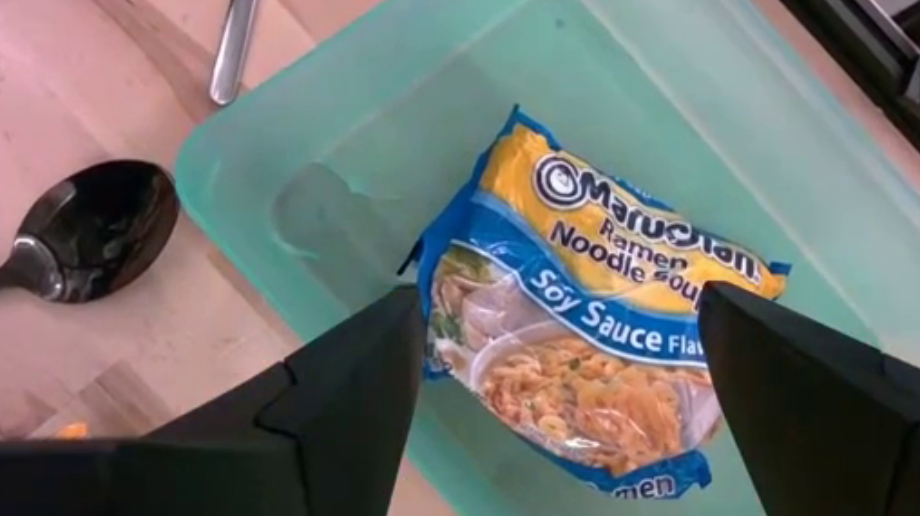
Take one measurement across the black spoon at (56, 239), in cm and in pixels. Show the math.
True size ≈ 3.8 cm
Edge pixels: (35, 202), (91, 299)
Size in pixels = √((91 − 35)² + (299 − 202)²) = 112 px
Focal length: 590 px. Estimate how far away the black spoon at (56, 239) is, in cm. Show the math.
Distance = focal length × true size / size in pixels = 590 × 3.8 / 112 = 20.0 cm
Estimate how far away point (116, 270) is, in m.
0.201
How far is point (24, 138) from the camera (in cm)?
21.8
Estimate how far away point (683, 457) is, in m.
0.203
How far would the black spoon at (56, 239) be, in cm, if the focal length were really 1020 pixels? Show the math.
Distance = focal length × true size / size in pixels = 1020 × 3.8 / 112 = 34.6 cm
